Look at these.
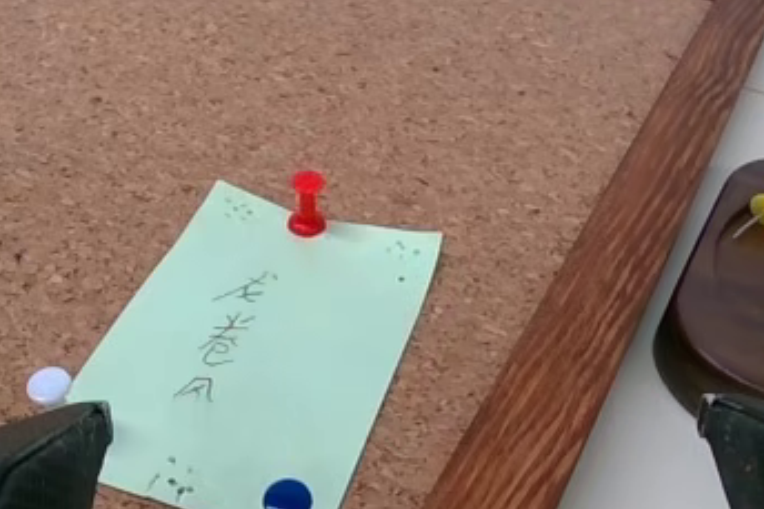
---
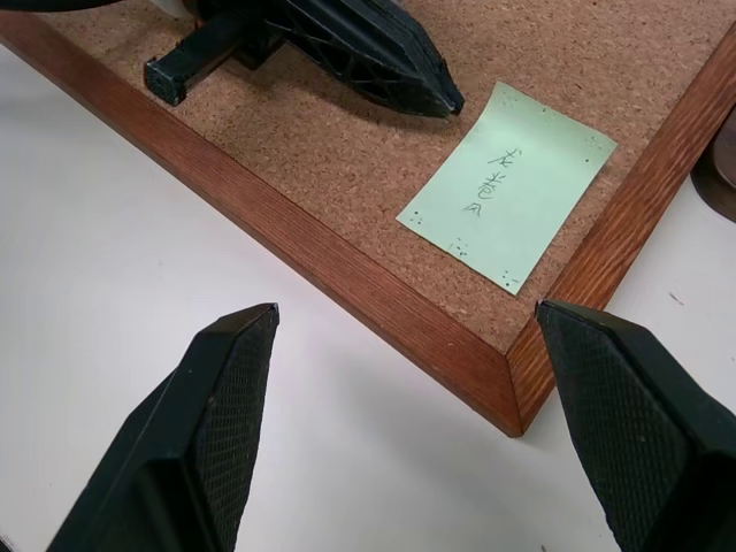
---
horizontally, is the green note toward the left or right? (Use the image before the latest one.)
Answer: left
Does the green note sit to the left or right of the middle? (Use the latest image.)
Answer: right
